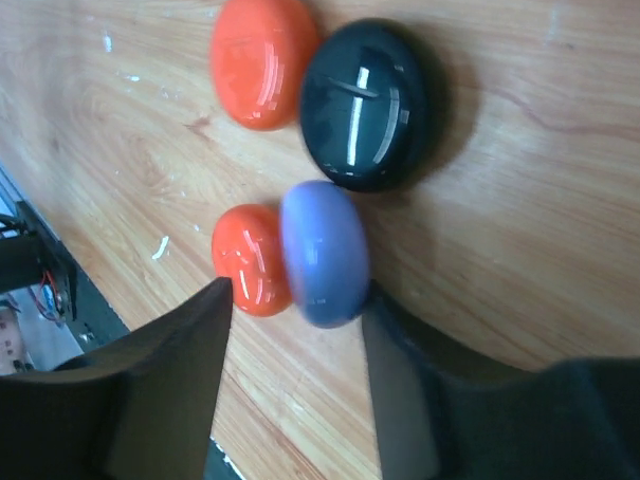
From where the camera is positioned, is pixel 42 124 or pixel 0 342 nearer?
pixel 42 124

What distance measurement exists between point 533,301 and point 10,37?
20.93 inches

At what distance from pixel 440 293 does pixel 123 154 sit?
0.240 metres

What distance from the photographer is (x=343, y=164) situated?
0.393ft

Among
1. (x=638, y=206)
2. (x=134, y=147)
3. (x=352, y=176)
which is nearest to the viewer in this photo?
(x=638, y=206)

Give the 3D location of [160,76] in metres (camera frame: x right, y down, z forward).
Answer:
(-0.088, -0.090, 0.222)

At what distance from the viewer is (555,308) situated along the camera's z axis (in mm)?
109

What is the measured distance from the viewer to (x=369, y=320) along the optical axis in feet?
0.438

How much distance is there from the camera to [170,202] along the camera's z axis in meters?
0.246

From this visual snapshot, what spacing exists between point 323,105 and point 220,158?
94 mm

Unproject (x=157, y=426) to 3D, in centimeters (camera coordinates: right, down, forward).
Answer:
(-3.1, 3.6, 7.9)

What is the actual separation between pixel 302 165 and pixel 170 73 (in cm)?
10.7

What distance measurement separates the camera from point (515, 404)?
4.6 cm

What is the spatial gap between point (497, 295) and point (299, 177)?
8.5 centimetres

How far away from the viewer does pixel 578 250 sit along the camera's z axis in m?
0.102

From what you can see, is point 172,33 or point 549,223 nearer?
point 549,223

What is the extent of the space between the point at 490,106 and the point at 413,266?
0.179 ft

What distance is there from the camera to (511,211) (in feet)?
0.365

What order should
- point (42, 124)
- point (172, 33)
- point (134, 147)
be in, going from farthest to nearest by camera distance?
point (42, 124) > point (134, 147) > point (172, 33)

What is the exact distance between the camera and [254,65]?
13.8cm

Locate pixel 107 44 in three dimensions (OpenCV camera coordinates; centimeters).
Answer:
(-13.7, -12.6, 26.0)

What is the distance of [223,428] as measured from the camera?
0.264m

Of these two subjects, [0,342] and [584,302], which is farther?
[0,342]
